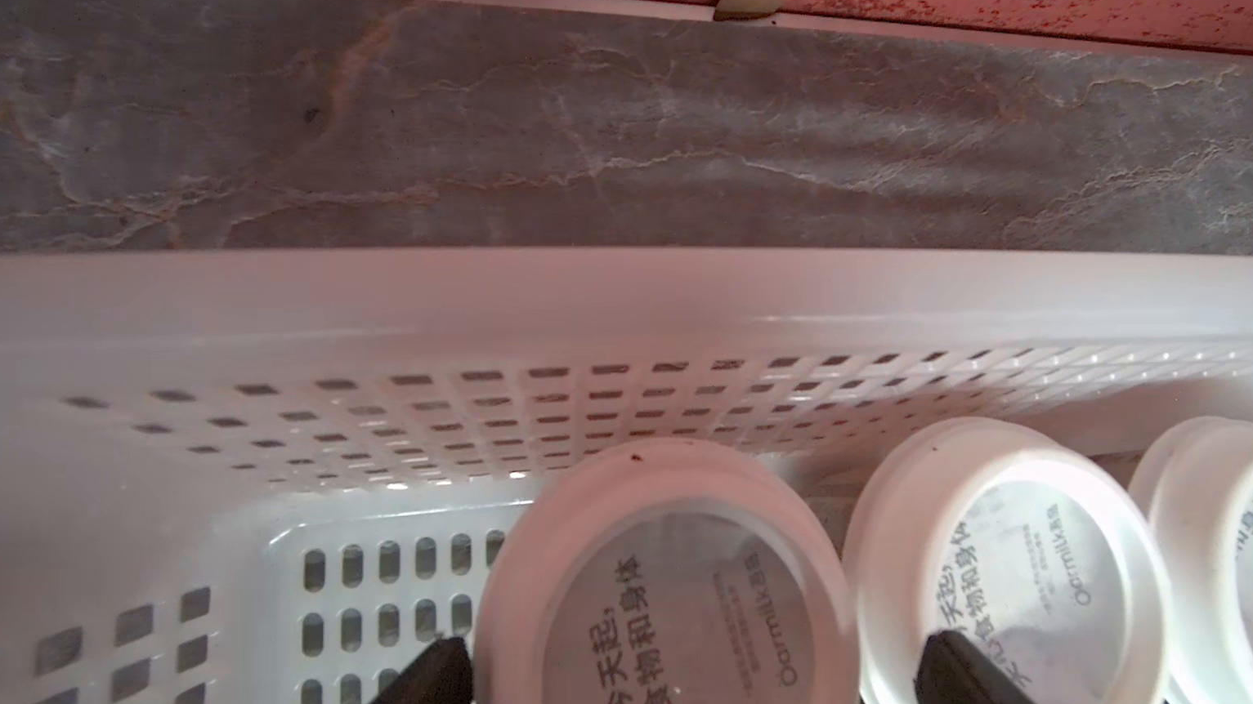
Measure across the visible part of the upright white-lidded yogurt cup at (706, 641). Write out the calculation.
Real size ~ 6.6 cm
Edges: (475, 641), (856, 641)
Size in the image = 856 - 475 = 381 px
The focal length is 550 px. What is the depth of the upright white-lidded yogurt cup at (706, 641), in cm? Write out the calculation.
Distance = focal length * real size / size in the image = 550 * 6.6 / 381 = 9.5 cm
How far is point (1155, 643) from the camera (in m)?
0.114
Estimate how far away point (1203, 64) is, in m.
0.268
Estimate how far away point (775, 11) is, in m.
0.236
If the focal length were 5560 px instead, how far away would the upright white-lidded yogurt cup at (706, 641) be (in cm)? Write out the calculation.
Distance = focal length * real size / size in the image = 5560 * 6.6 / 381 = 96.3 cm
